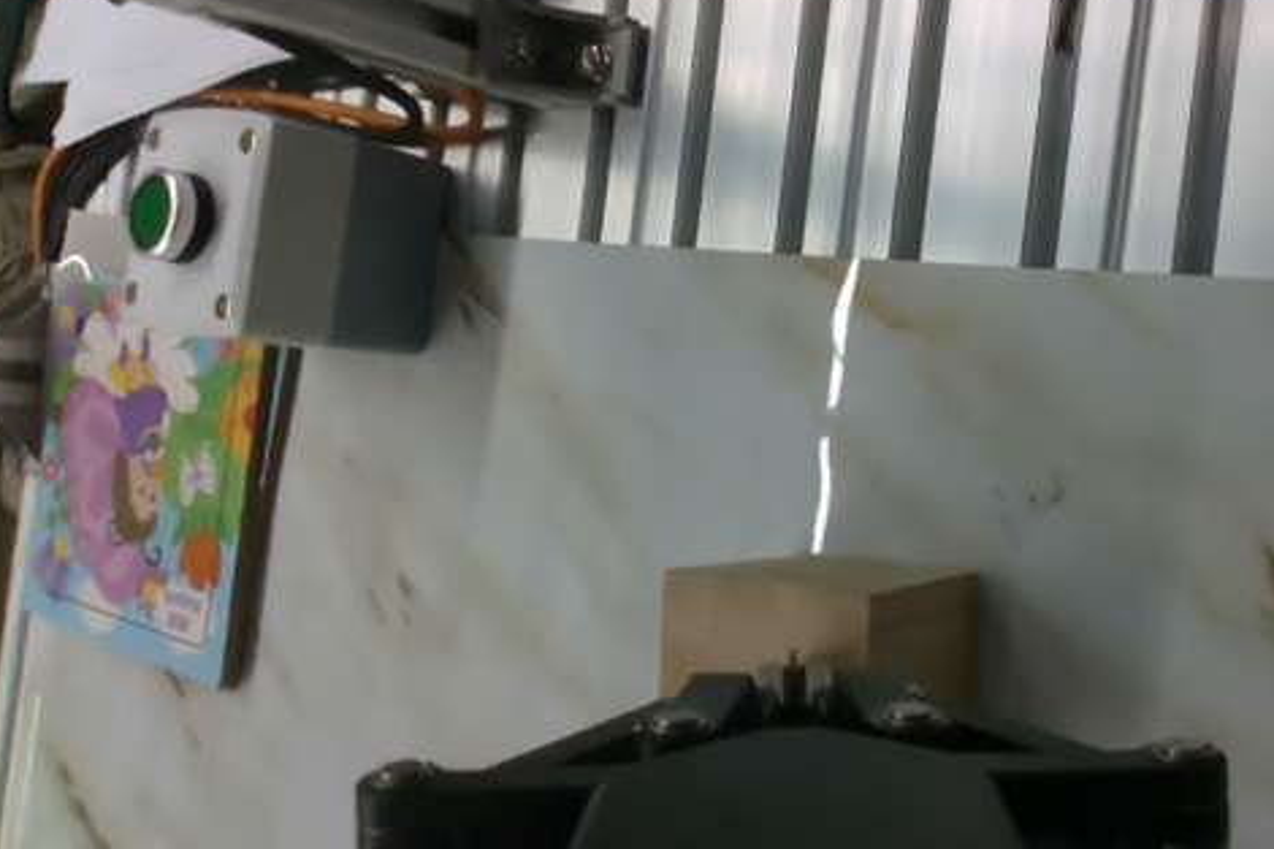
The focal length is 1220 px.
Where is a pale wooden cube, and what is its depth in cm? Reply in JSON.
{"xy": [868, 614], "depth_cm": 27.2}
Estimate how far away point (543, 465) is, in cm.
40.8
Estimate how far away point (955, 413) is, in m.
0.330
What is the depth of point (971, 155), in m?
0.336
